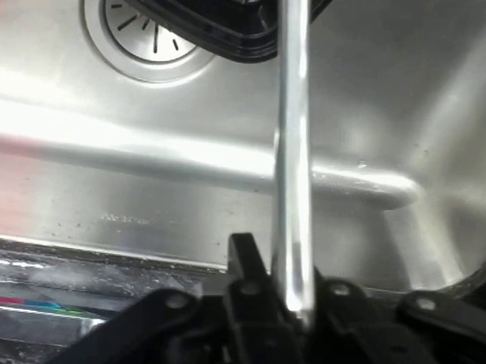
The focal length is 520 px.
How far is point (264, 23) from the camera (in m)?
0.364
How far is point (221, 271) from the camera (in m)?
0.399
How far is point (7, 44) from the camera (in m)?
0.413
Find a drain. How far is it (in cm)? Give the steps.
Position in the image: (143, 50)
Opposite edges: (84, 5), (185, 77)
Span in pixels = √((185 − 84)² + (77 − 5)²) = 124 px
Real span ≈ 9.7 cm
Distance from the camera = focal length × real span ÷ span in pixels = 520 × 9.7 ÷ 124 = 40.7 cm
